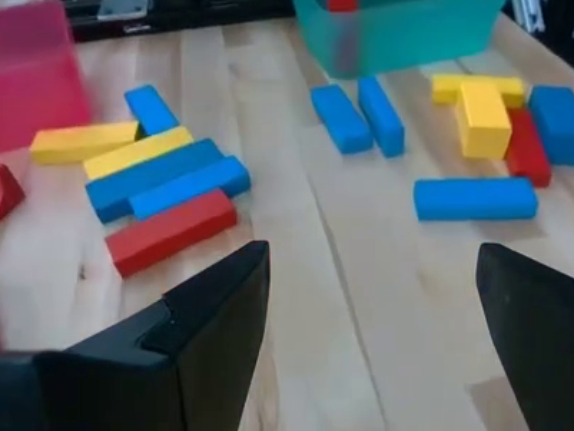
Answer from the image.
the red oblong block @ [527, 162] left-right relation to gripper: right
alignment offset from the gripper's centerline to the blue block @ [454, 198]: 7 centimetres right / 6 centimetres down
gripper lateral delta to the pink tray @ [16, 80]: 24 centimetres left
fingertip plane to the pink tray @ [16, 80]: 24 centimetres
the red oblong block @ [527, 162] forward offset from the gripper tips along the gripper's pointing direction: 21 centimetres
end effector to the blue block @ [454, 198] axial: 18 centimetres
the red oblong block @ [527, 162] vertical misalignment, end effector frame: 4 centimetres down
